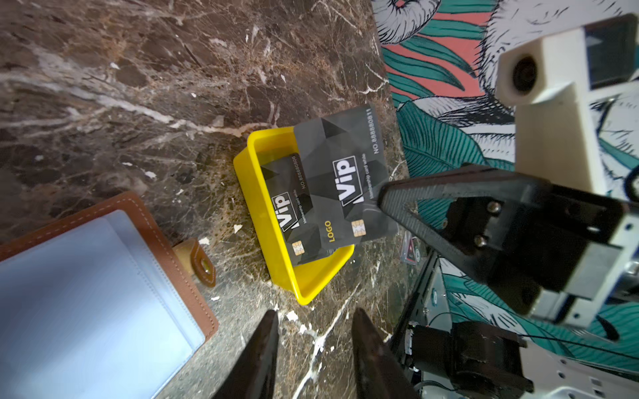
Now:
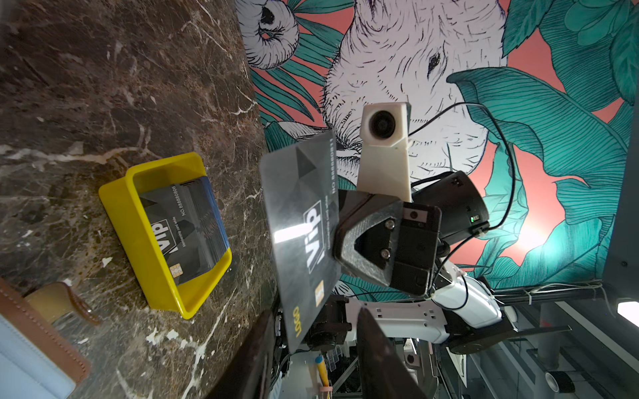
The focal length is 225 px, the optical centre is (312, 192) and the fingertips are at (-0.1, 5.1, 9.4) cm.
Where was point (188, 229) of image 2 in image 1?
[308, 204]
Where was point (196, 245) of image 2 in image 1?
[317, 224]
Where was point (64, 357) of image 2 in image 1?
[198, 309]
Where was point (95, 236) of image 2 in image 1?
[229, 203]
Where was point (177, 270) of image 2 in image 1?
[299, 248]
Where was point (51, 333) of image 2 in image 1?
[189, 284]
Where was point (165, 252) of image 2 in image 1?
[288, 227]
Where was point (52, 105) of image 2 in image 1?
[202, 83]
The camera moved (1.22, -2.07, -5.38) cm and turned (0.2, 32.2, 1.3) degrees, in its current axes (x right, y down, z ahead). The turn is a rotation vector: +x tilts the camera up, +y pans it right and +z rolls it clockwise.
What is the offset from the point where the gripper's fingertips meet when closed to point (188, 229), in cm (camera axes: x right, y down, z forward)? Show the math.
Same point in image 1: (308, 204)
Lens distortion: small
With the camera's turn undone = (308, 204) rotated by (-0.2, -32.2, -1.3) degrees = (165, 209)
Parallax in x = 165 − 188 = -23 px
Pixels from centre = 165 − 312 = -147 px
Depth = (focal length × move right − pixels from centre × move ahead) ÷ parallax = (225 × 1.22 − (-147) × (-5.38)) ÷ (-23) = (274.5 − 790.86) ÷ (-23) = -516.36 ÷ (-23) = 22.5 cm
Right of the camera ≈ -12.4 cm
Down from the camera ≈ 3.5 cm
Offset = (right, down, depth) − fingertips = (-12.4, 3.5, 22.5) − (-0.1, 5.1, 9.4) = (-12.3, -1.6, 13.1) cm
Between the fingers? no
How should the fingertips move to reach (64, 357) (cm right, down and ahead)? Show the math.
Same point in image 1: (198, 309)
Lens distortion: small
With the camera's turn undone = (198, 309) rotated by (-0.2, -32.2, -1.3) degrees = (-58, 402)
Parallax in x = -58 − 64 = -122 px
Pixels from centre = -58 − 312 = -370 px
Depth = (focal length × move right − pixels from centre × move ahead) ÷ parallax = (225 × 1.22 − (-370) × (-5.38)) ÷ (-122) = (274.5 − 1990.6) ÷ (-122) = -1716.1 ÷ (-122) = 14.1 cm
Right of the camera ≈ -15.7 cm
Down from the camera ≈ 9.8 cm
Offset = (right, down, depth) − fingertips = (-15.7, 9.8, 14.1) − (-0.1, 5.1, 9.4) = (-15.6, 4.7, 4.7) cm
Between the fingers? no
